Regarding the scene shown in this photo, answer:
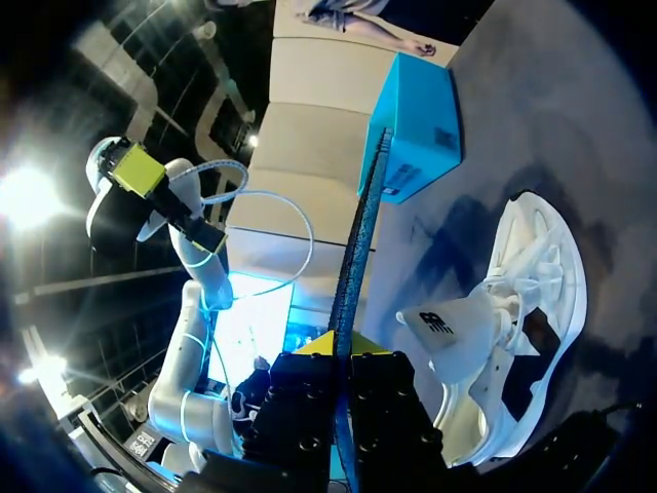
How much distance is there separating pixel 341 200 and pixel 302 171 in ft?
1.606

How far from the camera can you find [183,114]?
278.3cm

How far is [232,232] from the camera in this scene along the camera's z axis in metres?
1.739

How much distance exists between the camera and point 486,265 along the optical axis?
0.260m

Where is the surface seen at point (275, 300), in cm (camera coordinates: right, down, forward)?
(-59.3, 41.9, 181.2)

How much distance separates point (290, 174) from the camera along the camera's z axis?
76.51 inches

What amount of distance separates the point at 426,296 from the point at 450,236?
0.135 m

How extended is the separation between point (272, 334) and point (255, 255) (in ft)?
2.368

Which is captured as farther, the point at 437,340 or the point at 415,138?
the point at 415,138

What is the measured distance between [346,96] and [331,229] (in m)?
1.413

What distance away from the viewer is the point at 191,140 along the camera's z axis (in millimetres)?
3367

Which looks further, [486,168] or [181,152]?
[181,152]

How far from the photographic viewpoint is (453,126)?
0.339m

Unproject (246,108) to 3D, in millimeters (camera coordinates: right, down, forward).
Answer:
(-2413, -3634, 4151)

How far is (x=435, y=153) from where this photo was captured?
34.1 cm

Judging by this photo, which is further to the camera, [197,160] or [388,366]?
[197,160]

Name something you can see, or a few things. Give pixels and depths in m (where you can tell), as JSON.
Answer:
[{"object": "insole", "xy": [360, 257]}, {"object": "shoe", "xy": [513, 319], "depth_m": 0.113}]

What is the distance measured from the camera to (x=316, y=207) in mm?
1879
